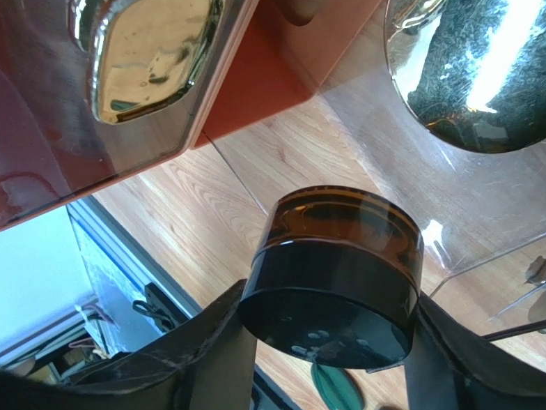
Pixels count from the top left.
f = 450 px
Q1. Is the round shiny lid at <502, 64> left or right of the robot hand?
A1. right

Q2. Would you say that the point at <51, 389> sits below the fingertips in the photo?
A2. yes

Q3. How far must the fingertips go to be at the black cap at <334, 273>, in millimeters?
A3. 43 millimeters

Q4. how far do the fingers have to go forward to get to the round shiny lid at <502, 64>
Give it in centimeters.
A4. 1.7 centimeters

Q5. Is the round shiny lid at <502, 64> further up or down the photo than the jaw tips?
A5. up

